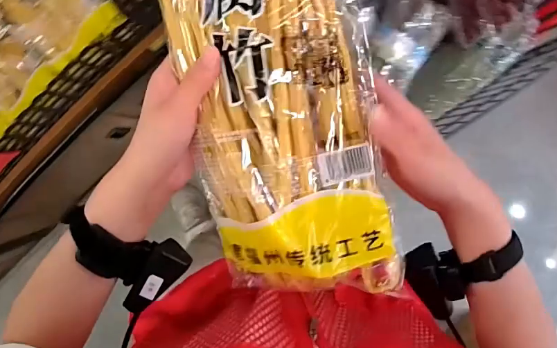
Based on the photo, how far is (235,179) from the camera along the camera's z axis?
0.306 meters

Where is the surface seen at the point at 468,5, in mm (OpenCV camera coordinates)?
(316, -268, 616)

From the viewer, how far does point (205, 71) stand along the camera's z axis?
0.287 meters

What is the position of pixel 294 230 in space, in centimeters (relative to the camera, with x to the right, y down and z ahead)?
(1.1, 4.0, 30.0)

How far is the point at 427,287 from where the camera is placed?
0.335 metres

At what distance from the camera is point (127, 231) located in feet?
1.038

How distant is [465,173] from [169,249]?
239 millimetres

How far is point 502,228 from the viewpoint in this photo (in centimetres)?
31.2

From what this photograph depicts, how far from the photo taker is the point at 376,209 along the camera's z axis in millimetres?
296

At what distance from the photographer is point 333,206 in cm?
29.8

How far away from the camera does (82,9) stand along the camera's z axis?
0.573 m

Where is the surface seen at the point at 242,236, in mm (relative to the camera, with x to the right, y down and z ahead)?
(-27, 47, 321)

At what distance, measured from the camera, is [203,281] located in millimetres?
461
